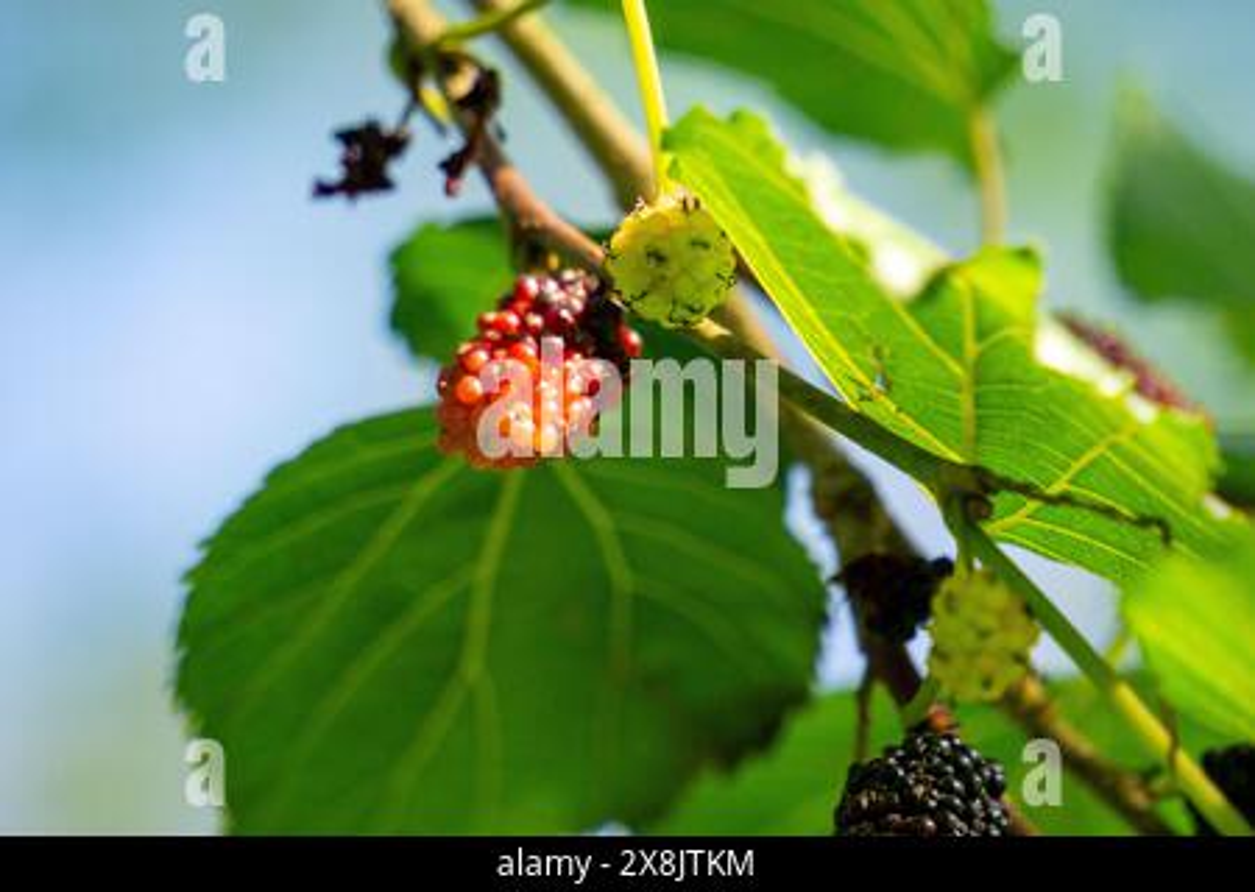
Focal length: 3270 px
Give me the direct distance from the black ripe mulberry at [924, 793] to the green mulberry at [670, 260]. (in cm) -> 4.5 centimetres.
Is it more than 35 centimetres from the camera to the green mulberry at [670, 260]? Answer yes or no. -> No.
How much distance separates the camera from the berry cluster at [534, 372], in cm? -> 25.4 centimetres.
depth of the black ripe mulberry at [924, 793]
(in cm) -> 25.0 centimetres.
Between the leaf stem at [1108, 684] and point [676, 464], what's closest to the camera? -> The leaf stem at [1108, 684].
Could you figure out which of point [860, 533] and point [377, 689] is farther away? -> Point [377, 689].
